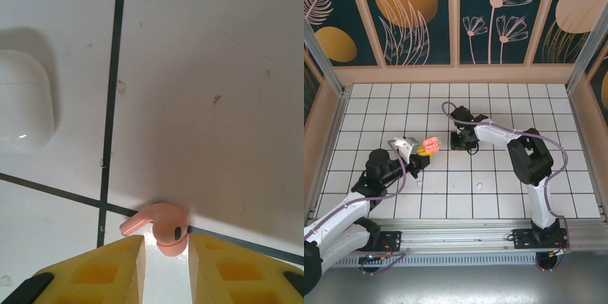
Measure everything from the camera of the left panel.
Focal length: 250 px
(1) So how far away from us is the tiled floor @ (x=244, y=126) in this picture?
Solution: 9 centimeters
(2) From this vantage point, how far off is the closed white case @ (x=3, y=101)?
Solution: 10 centimeters
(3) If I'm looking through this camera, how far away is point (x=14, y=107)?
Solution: 10 centimeters
